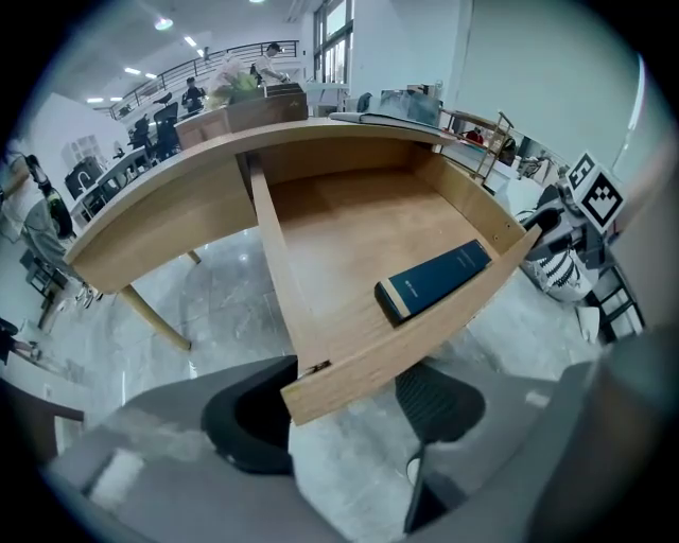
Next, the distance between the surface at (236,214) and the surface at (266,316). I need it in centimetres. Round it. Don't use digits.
Thirty-five centimetres.
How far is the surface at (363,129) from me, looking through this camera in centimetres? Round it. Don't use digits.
Sixteen centimetres.
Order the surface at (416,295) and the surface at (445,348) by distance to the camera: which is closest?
The surface at (416,295).
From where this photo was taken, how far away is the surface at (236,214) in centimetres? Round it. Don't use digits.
Twenty-one centimetres.
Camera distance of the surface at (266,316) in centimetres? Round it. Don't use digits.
Forty-seven centimetres.
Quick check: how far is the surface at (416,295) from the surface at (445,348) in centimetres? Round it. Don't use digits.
Forty-two centimetres.
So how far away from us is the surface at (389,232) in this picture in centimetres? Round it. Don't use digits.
Twenty-one centimetres.
